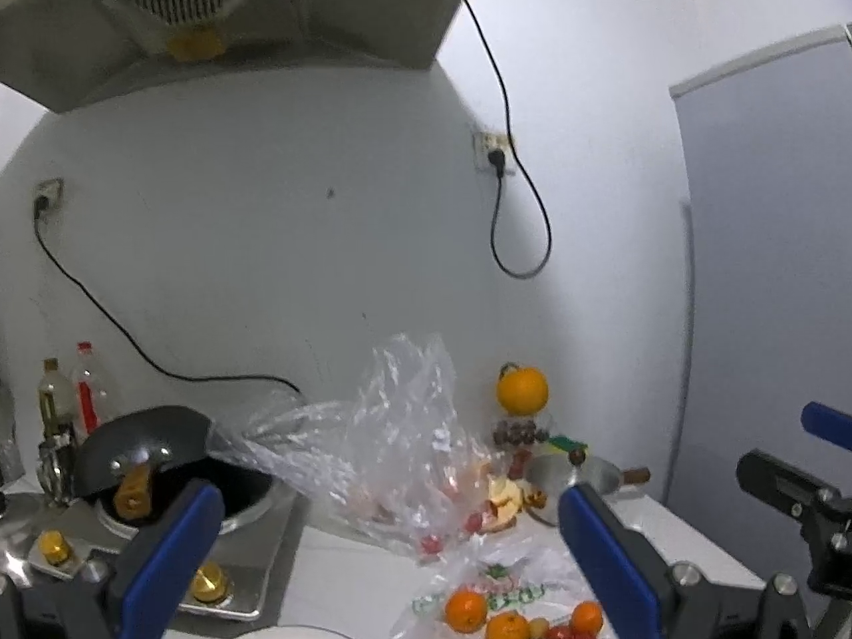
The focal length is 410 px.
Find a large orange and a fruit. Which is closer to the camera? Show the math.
Large orange: at (520, 387), depth ≈ 69.5 cm
Fruit: at (505, 630), depth ≈ 32.5 cm
Comparison: 32.5 < 69.5
Answer: fruit
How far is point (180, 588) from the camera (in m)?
0.08
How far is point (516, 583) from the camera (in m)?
0.41
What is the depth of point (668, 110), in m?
0.75
